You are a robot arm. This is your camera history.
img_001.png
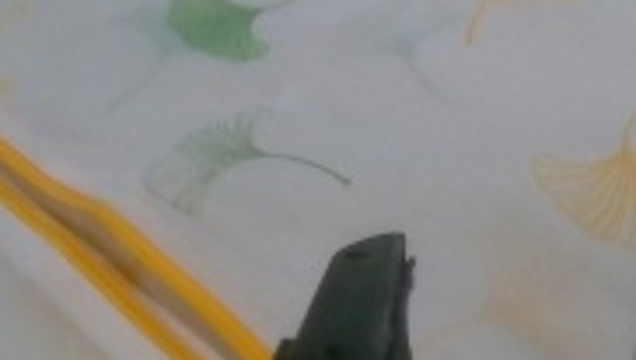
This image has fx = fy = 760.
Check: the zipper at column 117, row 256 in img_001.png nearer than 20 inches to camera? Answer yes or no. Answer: Yes
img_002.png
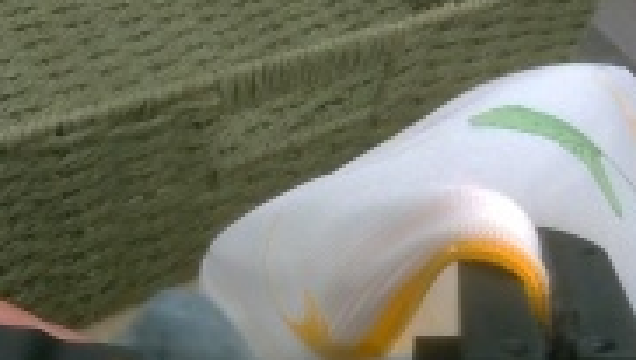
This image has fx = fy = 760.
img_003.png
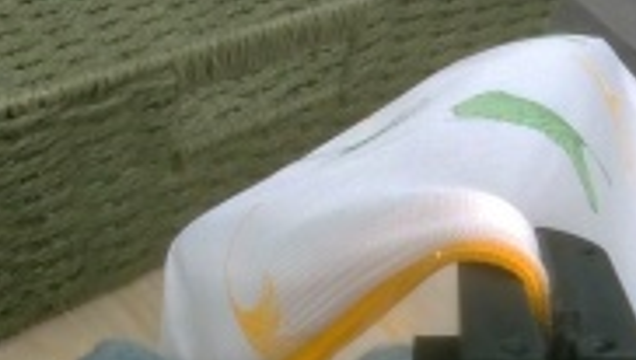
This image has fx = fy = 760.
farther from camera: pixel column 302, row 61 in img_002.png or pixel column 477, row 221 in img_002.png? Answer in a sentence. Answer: Comparing how far pixel column 302, row 61 in img_002.png and pixel column 477, row 221 in img_002.png are from the camera, the farther is pixel column 302, row 61 in img_002.png.
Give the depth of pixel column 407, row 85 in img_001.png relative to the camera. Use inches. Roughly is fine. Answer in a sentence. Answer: In camera coordinates, pixel column 407, row 85 in img_001.png has a depth of 11 inches.
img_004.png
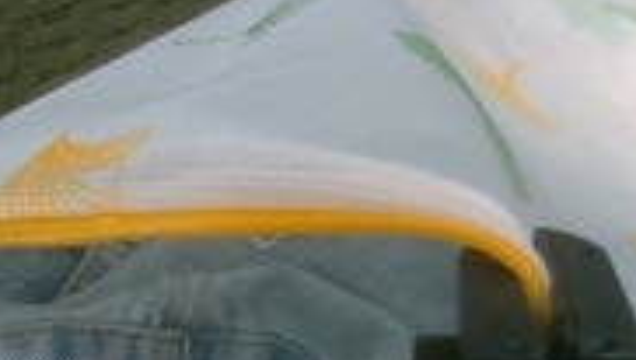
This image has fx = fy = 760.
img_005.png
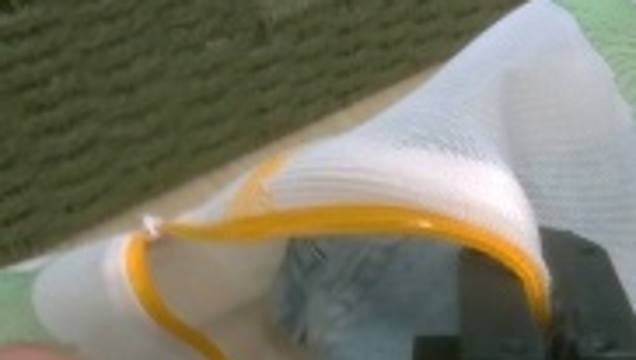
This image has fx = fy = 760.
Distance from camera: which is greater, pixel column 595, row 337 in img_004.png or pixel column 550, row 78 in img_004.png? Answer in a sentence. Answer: Of pixel column 595, row 337 in img_004.png and pixel column 550, row 78 in img_004.png, the camera is farther from pixel column 550, row 78 in img_004.png.
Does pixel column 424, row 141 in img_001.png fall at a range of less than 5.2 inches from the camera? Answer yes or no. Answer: No
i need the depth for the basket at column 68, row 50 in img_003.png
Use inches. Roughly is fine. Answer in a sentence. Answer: As far as I can tell, the basket at column 68, row 50 in img_003.png is 17 inches from the camera.
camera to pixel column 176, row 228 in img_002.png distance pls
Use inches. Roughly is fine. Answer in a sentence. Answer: The image puts pixel column 176, row 228 in img_002.png at a depth of 13 inches.
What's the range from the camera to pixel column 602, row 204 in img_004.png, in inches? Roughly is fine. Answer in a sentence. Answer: In camera coordinates, pixel column 602, row 204 in img_004.png has a depth of 13 inches.
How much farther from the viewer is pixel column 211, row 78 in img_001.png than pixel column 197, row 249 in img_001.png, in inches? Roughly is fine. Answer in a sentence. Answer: Pixel column 211, row 78 in img_001.png sits deeper in the scene than pixel column 197, row 249 in img_001.png, by 2 inches.
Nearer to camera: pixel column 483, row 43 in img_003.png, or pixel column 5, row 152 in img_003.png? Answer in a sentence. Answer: Measured from the camera, the closer of pixel column 483, row 43 in img_003.png and pixel column 5, row 152 in img_003.png is pixel column 5, row 152 in img_003.png.
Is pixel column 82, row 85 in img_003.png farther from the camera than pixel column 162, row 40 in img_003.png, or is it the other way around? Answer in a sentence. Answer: Between pixel column 82, row 85 in img_003.png and pixel column 162, row 40 in img_003.png, the one lying at greater depth is pixel column 162, row 40 in img_003.png.
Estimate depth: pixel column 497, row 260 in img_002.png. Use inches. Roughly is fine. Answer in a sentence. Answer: The z-distance from the camera to pixel column 497, row 260 in img_002.png is 4 inches.
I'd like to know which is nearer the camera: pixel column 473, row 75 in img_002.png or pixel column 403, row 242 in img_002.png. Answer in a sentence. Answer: In the comparison between pixel column 473, row 75 in img_002.png and pixel column 403, row 242 in img_002.png, the closer to the camera is pixel column 403, row 242 in img_002.png.
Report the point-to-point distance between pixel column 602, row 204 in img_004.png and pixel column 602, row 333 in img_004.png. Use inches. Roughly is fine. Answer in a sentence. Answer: Taking depth into account, pixel column 602, row 204 in img_004.png and pixel column 602, row 333 in img_004.png are 11 inches apart.
